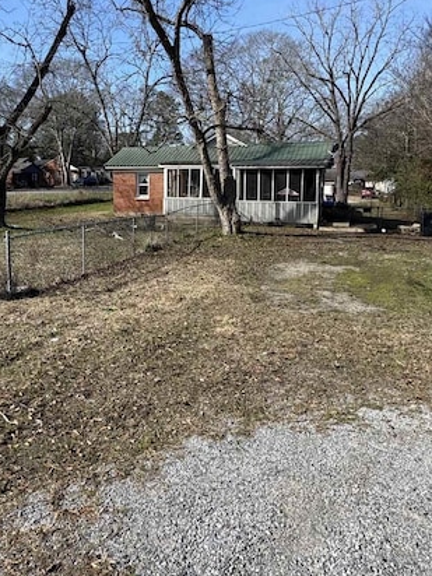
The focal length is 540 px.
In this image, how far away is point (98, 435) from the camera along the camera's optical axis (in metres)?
4.31

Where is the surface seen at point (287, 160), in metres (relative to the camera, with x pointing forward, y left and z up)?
(20.78, -2.66, 4.99)

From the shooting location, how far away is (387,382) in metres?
5.76

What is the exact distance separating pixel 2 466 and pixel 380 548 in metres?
2.46

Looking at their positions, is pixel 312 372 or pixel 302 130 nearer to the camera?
pixel 312 372

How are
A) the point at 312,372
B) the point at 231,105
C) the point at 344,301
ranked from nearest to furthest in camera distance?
the point at 312,372 < the point at 344,301 < the point at 231,105

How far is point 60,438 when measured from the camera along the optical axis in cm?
421

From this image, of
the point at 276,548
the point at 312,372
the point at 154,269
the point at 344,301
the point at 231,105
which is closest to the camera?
the point at 276,548

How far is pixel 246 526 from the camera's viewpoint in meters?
3.33

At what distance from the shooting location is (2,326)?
6943mm

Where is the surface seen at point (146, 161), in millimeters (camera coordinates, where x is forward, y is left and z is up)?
(24482, 3324, 5994)

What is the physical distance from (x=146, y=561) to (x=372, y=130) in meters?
35.6

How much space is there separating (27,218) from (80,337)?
18749 millimetres

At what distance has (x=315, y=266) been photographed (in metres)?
13.0

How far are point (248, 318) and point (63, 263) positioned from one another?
5.43 metres

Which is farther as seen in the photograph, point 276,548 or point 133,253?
point 133,253

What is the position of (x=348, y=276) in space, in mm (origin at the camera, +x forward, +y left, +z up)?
(11796, -2724, 312)

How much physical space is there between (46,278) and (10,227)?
1139 centimetres

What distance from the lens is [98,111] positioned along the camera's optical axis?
1660 inches

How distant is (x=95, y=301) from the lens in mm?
8599

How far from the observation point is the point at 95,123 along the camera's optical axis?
44.9 m

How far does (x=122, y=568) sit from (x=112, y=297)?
636 centimetres

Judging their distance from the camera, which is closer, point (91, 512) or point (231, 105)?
point (91, 512)
